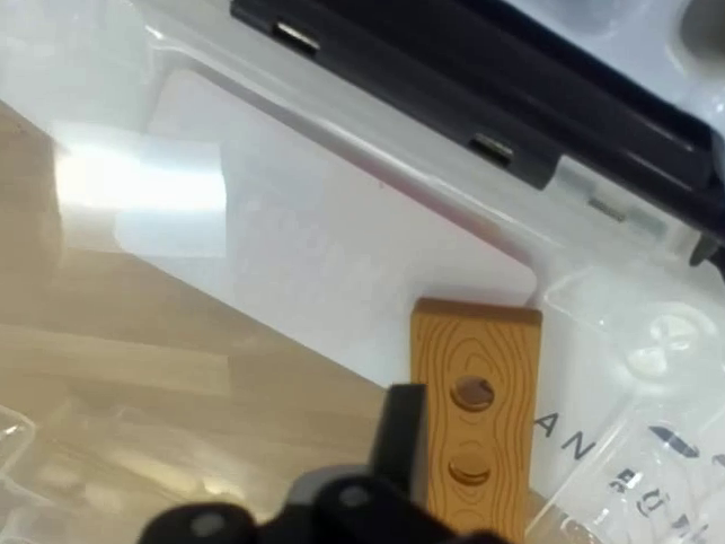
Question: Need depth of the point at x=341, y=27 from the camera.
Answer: 7.0 inches.

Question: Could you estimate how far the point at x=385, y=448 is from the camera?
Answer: 5.1 inches.

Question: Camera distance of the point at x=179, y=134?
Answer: 9.7 inches.

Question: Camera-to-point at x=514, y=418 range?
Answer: 9.9 inches.

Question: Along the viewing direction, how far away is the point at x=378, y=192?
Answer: 9.4 inches.

